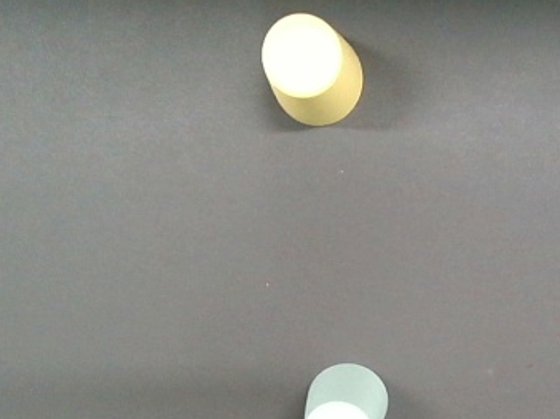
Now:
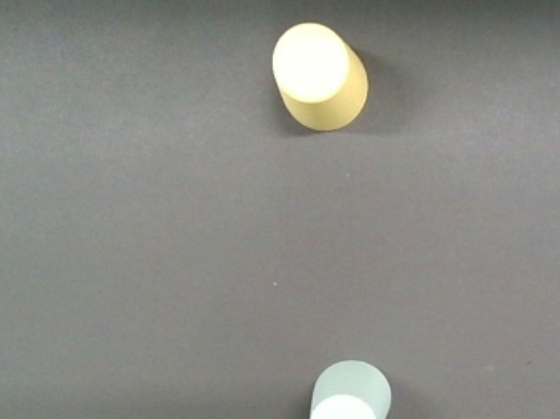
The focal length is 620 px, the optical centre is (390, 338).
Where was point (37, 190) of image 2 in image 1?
[20, 188]
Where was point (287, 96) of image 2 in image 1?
[279, 90]
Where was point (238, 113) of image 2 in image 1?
[228, 108]
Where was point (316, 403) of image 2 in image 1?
[310, 410]
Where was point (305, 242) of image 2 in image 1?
[299, 242]
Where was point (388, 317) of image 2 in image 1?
[385, 319]
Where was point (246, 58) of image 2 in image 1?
[236, 49]
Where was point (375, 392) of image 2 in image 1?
[371, 398]
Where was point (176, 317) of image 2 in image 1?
[166, 319]
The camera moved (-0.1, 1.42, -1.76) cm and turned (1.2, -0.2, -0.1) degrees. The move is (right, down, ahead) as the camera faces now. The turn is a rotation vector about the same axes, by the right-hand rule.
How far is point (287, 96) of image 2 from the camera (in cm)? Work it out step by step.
In image 1: (279, 90)
Lens distortion: small
Without the rotation = (279, 90) rotated by (-1.2, 0.2, 0.1) degrees = (283, 105)
Shift in y = 105 - 96 = 9 px, too small to triangulate
Estimated depth ≈ 46.8 cm
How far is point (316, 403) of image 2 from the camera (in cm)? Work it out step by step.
In image 1: (310, 410)
Lens distortion: small
Without the rotation = (310, 410) rotated by (-1.2, 0.2, 0.1) degrees = (312, 423)
Shift in y = 423 - 403 = 20 px
Pixels from centre = 423 - 338 = 85 px
Depth = (focal length × move down - pixels from centre × move ahead) / shift = (620 × 1.42 - 85 × (-1.76)) / 20 = (880.4 - (-149.6)) / 20 = 1030 / 20 = 51.5 cm
